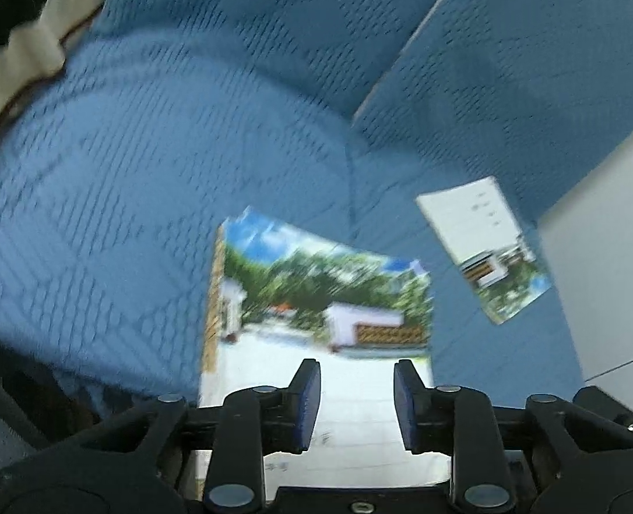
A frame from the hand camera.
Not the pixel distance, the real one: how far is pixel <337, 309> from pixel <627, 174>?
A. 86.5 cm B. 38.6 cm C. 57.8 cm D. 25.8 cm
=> C
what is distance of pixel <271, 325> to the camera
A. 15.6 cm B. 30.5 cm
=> B
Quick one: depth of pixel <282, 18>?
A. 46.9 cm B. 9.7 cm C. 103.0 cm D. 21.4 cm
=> A
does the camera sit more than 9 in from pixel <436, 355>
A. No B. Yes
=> B
